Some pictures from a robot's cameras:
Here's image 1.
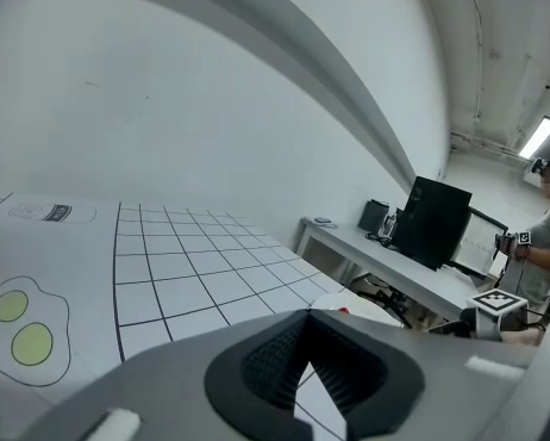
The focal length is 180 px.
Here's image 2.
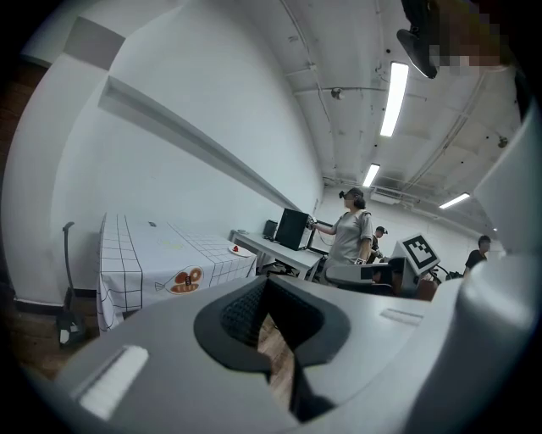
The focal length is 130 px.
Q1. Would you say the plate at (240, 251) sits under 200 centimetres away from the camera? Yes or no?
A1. Yes.

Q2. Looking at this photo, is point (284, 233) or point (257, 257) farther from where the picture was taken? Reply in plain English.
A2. Point (257, 257) is the more distant one.

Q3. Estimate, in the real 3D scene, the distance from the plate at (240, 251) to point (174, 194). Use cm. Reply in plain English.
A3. roughly 69.2 centimetres

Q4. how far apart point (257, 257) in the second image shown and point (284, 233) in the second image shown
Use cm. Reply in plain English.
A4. approx 90.3 centimetres

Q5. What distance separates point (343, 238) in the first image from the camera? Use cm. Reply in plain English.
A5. It's 84.0 centimetres away.

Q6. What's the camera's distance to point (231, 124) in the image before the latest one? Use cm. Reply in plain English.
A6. Estimated at 59.1 centimetres.

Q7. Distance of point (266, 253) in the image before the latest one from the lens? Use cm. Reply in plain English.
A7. Approximately 41.9 centimetres.

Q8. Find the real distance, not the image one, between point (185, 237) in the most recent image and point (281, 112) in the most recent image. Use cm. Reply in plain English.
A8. Straight line: 191.1 centimetres.

